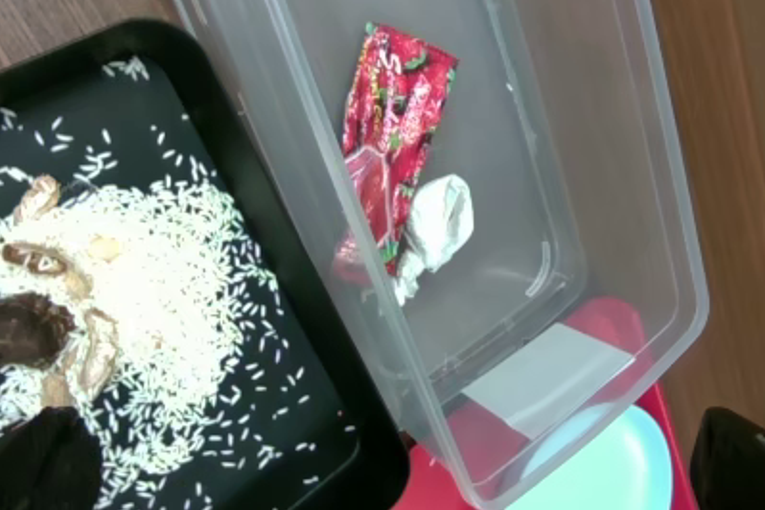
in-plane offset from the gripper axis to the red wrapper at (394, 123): 1 mm left, 27 mm down
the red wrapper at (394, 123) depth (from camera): 330 mm
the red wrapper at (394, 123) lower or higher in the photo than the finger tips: higher
